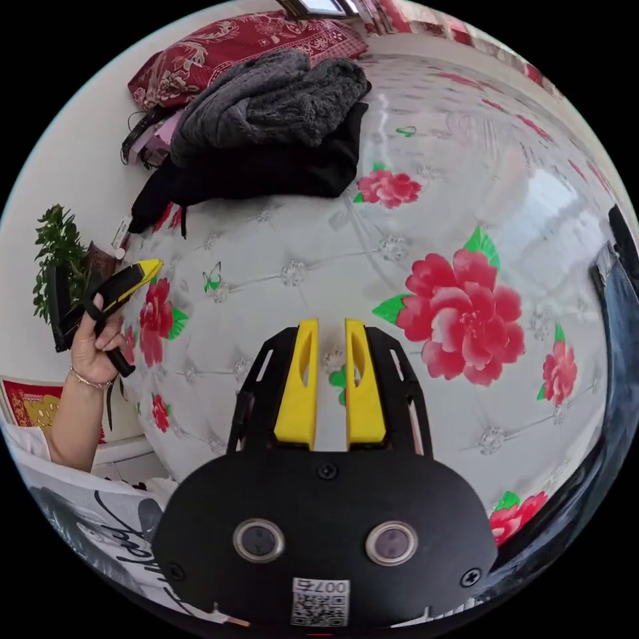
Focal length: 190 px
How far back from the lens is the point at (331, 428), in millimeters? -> 171 millimeters
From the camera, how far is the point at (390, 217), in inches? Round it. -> 7 inches
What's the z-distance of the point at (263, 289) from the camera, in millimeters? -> 221 millimeters
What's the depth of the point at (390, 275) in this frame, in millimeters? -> 178 millimeters
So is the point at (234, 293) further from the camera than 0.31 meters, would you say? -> No
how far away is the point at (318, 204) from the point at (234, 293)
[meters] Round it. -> 0.16 meters
